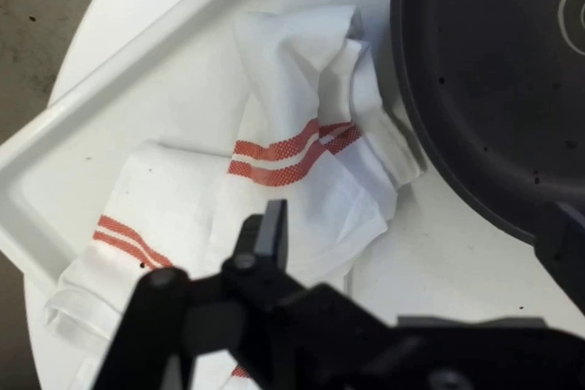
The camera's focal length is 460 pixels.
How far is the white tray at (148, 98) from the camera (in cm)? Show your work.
Actual size ≈ 9.7 cm
Edges: (147, 28), (231, 145)
Size in the image = sqrt((231 - 147)^2 + (145 - 28)^2) = 144 px
Depth = focal length * actual size / size in the image = 460 * 9.7 / 144 = 31.0 cm
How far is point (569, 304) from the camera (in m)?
0.378
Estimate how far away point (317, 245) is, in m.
0.311
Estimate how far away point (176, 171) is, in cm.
32.4
